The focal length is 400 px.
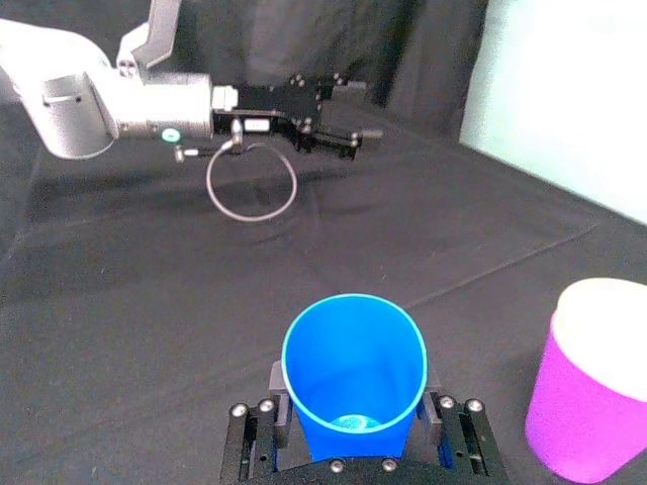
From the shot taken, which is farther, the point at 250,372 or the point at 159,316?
the point at 159,316

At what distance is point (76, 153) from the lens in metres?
0.33

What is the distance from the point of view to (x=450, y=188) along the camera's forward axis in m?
0.49

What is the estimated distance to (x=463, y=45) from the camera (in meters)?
0.76

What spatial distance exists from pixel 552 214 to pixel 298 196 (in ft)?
0.94

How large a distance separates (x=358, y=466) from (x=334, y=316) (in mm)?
70

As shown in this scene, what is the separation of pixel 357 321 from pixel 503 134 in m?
0.83

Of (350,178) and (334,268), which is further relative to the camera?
(350,178)

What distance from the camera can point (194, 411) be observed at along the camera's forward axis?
0.785 ft

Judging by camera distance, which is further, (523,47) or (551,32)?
(523,47)

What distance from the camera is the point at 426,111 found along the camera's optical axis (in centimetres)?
86.2

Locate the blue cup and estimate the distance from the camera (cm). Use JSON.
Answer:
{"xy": [353, 374], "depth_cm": 19.4}

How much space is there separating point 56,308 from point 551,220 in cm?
47.9

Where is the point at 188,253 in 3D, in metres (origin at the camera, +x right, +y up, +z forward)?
(-0.132, -0.004, 0.377)

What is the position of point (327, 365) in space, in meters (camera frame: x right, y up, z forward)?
(0.000, -0.055, 0.188)

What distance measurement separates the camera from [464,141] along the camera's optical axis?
3.196ft

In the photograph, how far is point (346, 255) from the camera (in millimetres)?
375

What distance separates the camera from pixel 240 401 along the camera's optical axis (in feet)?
0.81
